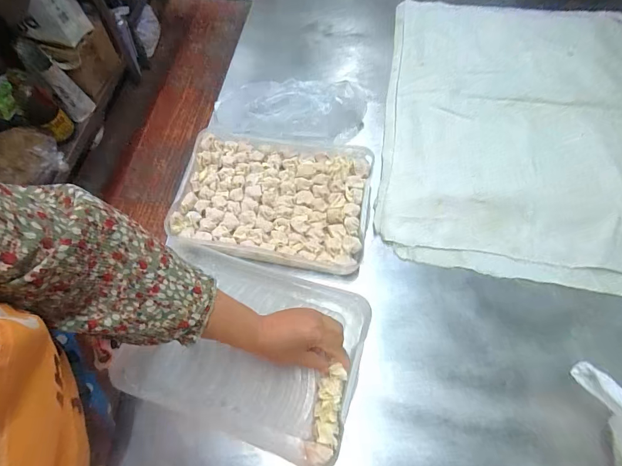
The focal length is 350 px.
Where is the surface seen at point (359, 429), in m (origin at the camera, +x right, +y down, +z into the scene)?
(0.059, 0.250, 0.456)

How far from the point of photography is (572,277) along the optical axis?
1.769 ft

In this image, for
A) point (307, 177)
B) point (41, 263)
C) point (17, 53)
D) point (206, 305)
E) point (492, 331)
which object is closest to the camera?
point (41, 263)

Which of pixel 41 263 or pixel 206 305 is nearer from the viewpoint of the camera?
pixel 41 263

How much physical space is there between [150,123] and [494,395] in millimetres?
1576

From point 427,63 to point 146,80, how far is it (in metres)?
1.642

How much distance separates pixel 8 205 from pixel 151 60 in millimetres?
1839

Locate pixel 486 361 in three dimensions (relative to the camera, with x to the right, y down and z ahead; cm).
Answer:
(22.5, 16.7, 48.7)

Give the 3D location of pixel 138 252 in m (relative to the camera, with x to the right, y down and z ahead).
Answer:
(-0.165, 0.018, 0.315)

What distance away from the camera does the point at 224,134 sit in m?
0.606

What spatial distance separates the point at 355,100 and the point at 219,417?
1.781ft

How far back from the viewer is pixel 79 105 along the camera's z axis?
4.140ft

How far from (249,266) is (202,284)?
15.3 cm

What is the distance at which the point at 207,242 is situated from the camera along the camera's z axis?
0.514 m

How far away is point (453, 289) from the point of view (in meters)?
0.532

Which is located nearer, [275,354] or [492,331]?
[275,354]

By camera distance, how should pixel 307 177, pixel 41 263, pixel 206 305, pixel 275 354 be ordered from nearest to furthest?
pixel 41 263, pixel 206 305, pixel 275 354, pixel 307 177

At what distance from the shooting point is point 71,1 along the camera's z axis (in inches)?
44.96

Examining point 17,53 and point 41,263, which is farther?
point 17,53

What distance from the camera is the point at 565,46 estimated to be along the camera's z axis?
0.710 m

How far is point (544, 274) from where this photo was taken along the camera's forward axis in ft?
1.768

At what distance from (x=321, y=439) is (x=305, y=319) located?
0.467 feet

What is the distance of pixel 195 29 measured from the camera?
6.064 ft
